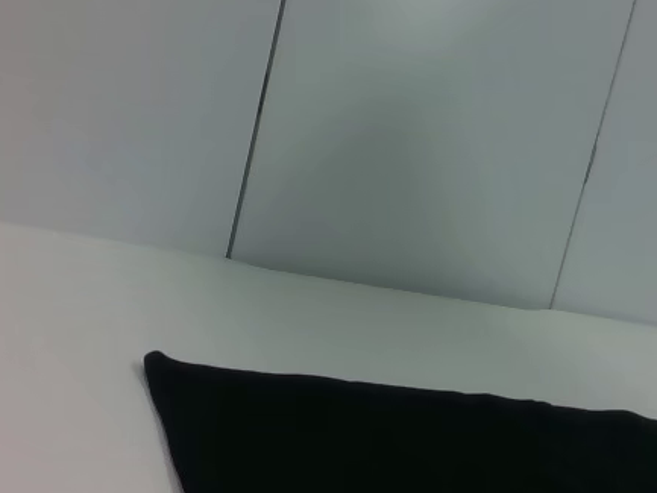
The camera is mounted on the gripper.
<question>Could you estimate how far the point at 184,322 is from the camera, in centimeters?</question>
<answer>The depth is 71.1 cm.</answer>
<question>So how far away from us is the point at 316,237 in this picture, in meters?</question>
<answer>Depth: 0.972 m.</answer>
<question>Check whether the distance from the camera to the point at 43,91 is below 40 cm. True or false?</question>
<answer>false</answer>
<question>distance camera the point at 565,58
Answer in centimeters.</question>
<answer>It's 99.0 cm away.</answer>
